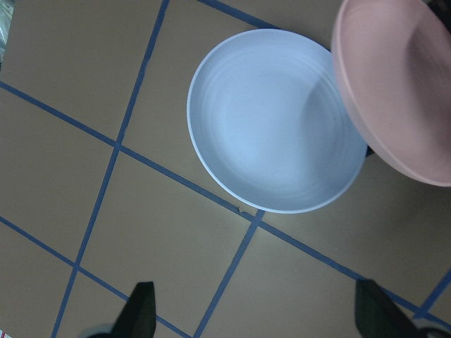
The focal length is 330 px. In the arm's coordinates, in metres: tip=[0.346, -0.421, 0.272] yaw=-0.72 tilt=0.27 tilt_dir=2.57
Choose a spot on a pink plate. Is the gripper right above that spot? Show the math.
Pink plate: pixel (392, 45)
Going straight down, the gripper lands at: (289, 197)
Offset right in the image ~ 0.095 m
Offset up in the image ~ 0.150 m
Image right, in the arm's axes = (cos(yaw), sin(yaw)) = (cos(-0.72), sin(-0.72)) = (0.752, -0.659)
Image up, in the arm's axes = (-sin(yaw), cos(yaw)) = (0.659, 0.752)
Move = offset right * image right + offset up * image up = 0.095 * (0.752, -0.659) + 0.150 * (0.659, 0.752) = (0.170, 0.050) m
New position = tip + move = (0.346, -0.421) + (0.170, 0.050) = (0.516, -0.371) m
Length of the move = sqrt(0.170**2 + 0.050**2) = 0.177 m
Lined up (within 0.02 m)? 0.177 >= 0.02, so no
